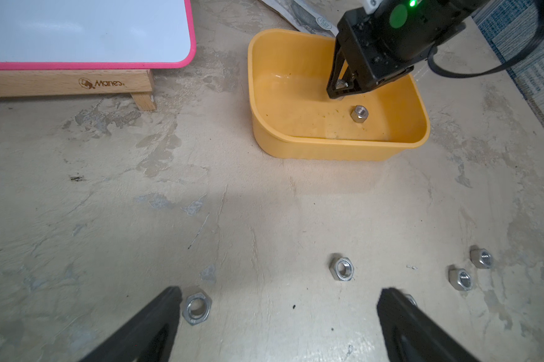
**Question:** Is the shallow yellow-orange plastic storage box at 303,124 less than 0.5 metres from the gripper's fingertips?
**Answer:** yes

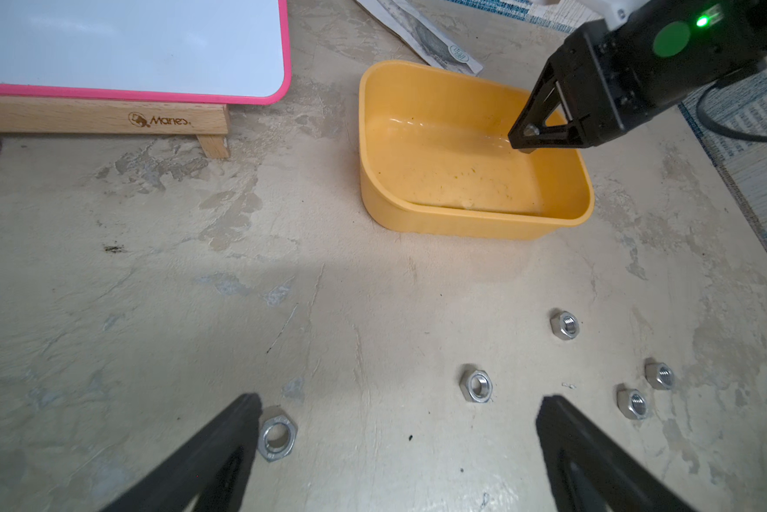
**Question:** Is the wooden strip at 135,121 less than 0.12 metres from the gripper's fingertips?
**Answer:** no

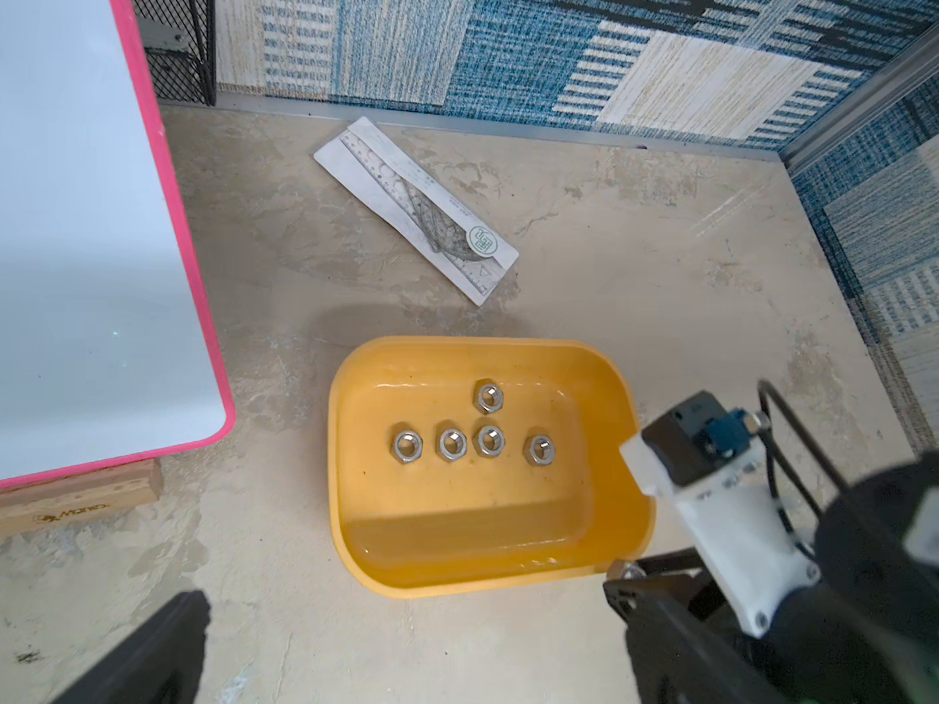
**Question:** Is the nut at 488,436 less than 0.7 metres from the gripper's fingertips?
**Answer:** yes

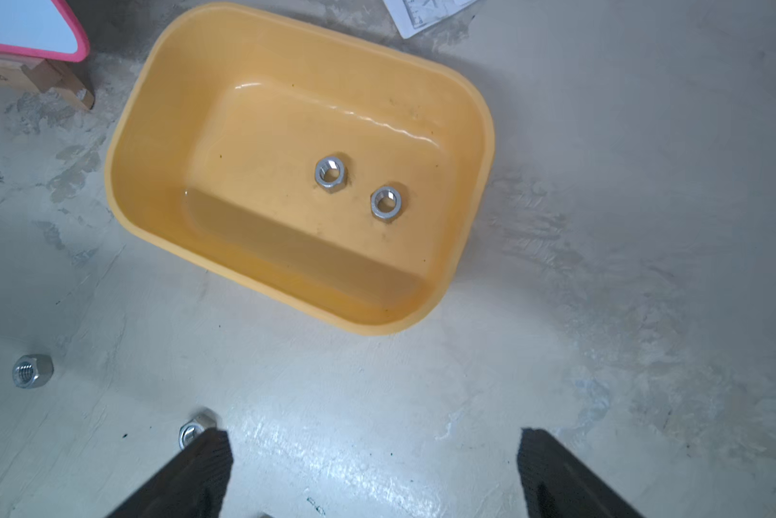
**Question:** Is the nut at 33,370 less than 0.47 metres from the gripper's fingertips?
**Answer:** yes

